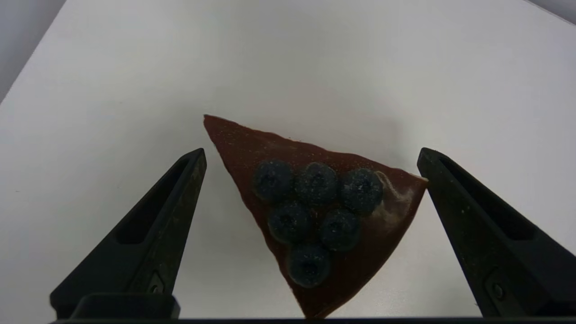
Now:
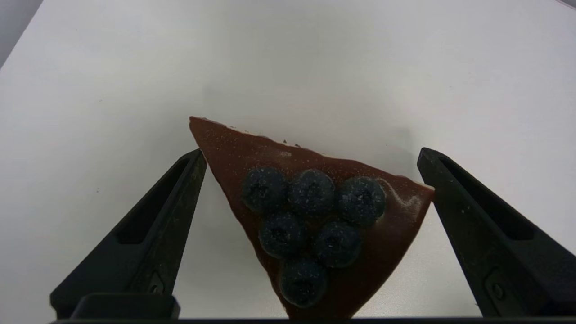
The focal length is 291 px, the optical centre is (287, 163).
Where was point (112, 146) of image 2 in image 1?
[125, 144]
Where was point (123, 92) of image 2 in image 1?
[135, 93]
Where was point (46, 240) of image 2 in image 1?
[63, 233]
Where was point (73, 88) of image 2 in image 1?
[88, 89]
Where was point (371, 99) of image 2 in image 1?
[367, 99]
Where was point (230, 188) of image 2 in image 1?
[240, 178]
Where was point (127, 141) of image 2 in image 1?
[139, 139]
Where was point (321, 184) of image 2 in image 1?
[322, 173]
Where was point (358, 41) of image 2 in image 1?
[355, 45]
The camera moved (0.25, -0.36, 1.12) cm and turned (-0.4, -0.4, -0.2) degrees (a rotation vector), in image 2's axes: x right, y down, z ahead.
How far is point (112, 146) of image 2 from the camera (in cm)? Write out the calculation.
In image 1: (125, 144)
Lens distortion: small
Corrected for the turn = (125, 144) rotated by (0.4, 0.4, 0.2) degrees = (128, 141)
Shift in x = 128 - 112 = 16 px
Pixels from centre = 128 - 287 = -159 px
Depth = (focal length * move right - pixels from centre * move ahead) / shift = (291 * 0.25 - (-159) * 1.12) / 16 = (72.75 - (-178.08)) / 16 = 250.83 / 16 = 15.7 cm
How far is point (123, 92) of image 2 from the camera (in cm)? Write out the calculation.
In image 1: (135, 93)
Lens distortion: small
Corrected for the turn = (135, 93) rotated by (0.4, 0.4, 0.2) degrees = (138, 91)
Shift in x = 138 - 123 = 15 px
Pixels from centre = 138 - 287 = -149 px
Depth = (focal length * move right - pixels from centre * move ahead) / shift = (291 * 0.25 - (-149) * 1.12) / 15 = (72.75 - (-166.88)) / 15 = 239.63 / 15 = 16.0 cm
